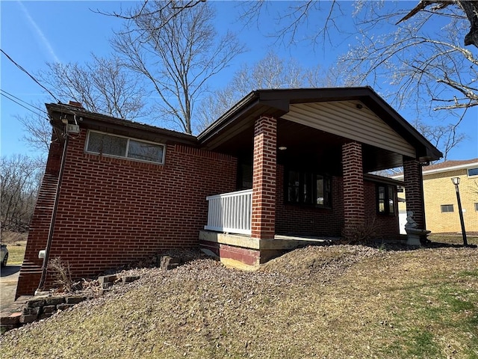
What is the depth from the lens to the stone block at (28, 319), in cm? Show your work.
Edges: (20, 319), (37, 318)
True size parallel to the image plane: about 29.5 cm
Size in pixels = sqrt((37 - 20)^2 + (319 - 318)^2) = 17 px
Focal length: about 270 px
Distance = focal length * true size / size in pixels = 270 * 29.5 / 17 = 468.5 cm
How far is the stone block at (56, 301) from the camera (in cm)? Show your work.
Edges: (45, 301), (65, 301)
True size parallel to the image plane: about 35.5 cm
Size in pixels = 65 - 45 = 20 px
Distance = focal length * true size / size in pixels = 270 * 35.5 / 20 = 479.2 cm
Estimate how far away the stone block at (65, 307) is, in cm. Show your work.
Edges: (56, 308), (74, 304)
True size parallel to the image plane: about 32.8 cm
Size in pixels = sqrt((74 - 56)^2 + (308 - 304)^2) = 18 px
Distance = focal length * true size / size in pixels = 270 * 32.8 / 18 = 492.0 cm
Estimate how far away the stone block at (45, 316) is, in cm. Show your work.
Edges: (39, 317), (54, 313)
True size parallel to the image plane: about 26.5 cm
Size in pixels = sqrt((54 - 39)^2 + (317 - 313)^2) = 16 px
Distance = focal length * true size / size in pixels = 270 * 26.5 / 16 = 447.2 cm
